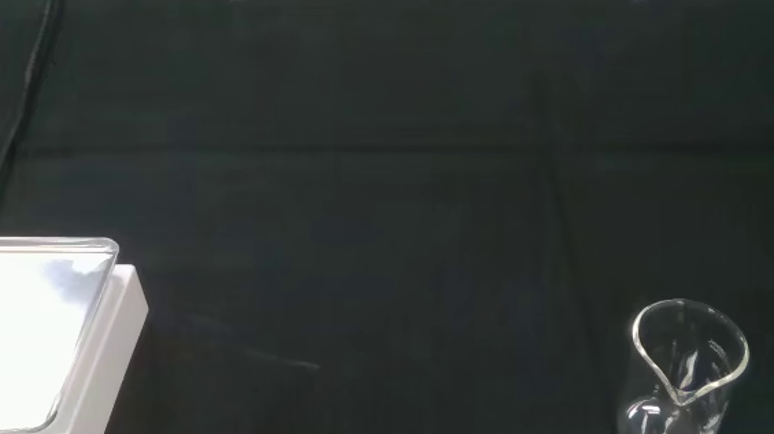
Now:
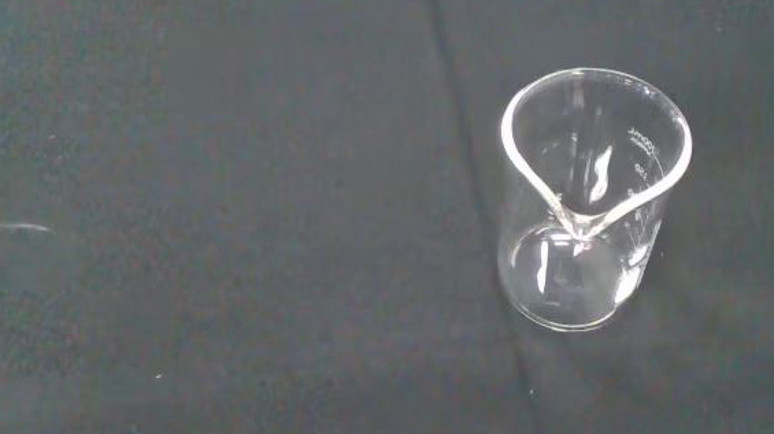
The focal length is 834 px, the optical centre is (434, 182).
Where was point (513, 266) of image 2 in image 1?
[628, 422]
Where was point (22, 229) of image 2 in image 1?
[300, 367]
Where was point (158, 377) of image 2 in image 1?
out of view
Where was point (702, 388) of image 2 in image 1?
out of view
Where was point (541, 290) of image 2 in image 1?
out of view
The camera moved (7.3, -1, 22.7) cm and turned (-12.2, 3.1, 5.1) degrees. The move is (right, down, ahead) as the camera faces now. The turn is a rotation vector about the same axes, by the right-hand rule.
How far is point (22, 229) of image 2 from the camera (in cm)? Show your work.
In image 1: (300, 367)
Lens distortion: small
Without the rotation = (300, 367) rotated by (12.2, -3.1, -5.1) degrees = (266, 200)
Disparity in x = 266 - 22 = 244 px
Pixels from centre = 266 - 434 = -168 px
Depth = (focal length × move right - pixels from centre × move ahead) / disparity = (834 × 7.3 - (-168) × 22.7) / 244 = (6088.2 - (-3813.6)) / 244 = 9901.8 / 244 = 40.6 cm
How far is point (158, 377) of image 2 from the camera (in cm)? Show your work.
In image 1: out of view, so can't triangulate
Depth ≈ 36.5 cm
